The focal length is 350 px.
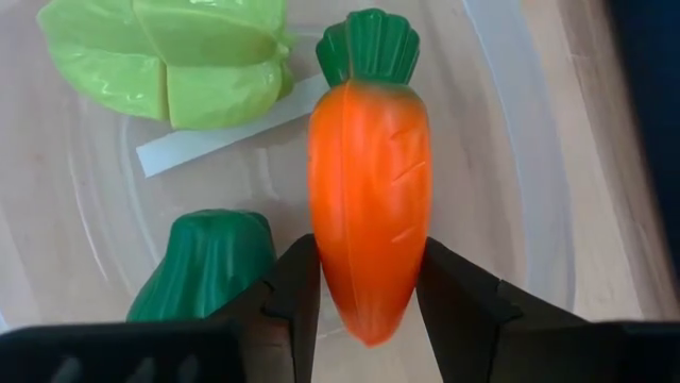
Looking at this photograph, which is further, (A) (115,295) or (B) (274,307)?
(A) (115,295)

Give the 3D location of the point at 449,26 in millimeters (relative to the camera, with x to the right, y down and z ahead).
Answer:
(40, -64, 129)

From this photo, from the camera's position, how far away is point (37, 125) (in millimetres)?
138

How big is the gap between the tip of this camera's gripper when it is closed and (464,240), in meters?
0.044

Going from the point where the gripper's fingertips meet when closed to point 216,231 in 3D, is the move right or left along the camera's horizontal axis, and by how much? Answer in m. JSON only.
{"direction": "left", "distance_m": 0.047}

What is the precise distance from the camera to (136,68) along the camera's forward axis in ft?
0.321

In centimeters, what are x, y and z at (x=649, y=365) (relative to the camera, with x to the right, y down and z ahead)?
(3.3, 1.9, 3.7)

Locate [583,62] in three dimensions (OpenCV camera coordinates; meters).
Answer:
(0.090, -0.050, 0.127)

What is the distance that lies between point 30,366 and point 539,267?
0.145 metres

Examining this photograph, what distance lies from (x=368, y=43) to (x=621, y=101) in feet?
0.330

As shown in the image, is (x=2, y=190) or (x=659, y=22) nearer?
(x=659, y=22)

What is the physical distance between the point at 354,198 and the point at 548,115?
3.55 inches

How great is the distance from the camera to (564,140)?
12.9 cm

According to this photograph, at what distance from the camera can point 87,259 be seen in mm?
141

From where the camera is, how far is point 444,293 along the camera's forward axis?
8.2 cm

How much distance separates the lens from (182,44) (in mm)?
93

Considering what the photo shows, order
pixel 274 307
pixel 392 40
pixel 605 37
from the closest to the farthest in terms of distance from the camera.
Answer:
pixel 274 307
pixel 392 40
pixel 605 37

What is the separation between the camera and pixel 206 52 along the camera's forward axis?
3.71 inches

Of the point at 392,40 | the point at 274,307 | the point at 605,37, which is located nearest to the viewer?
the point at 274,307

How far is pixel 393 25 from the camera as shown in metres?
0.102

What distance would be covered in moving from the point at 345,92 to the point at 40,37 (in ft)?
0.439

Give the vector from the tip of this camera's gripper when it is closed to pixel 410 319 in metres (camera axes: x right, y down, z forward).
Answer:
(0.017, 0.030, 0.026)

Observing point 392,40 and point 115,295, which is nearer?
point 392,40

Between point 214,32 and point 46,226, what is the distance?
0.381 ft

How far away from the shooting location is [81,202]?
139mm

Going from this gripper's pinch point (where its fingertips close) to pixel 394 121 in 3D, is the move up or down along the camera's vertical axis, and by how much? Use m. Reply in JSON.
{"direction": "up", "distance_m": 0.038}

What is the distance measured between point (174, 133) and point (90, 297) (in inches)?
3.06
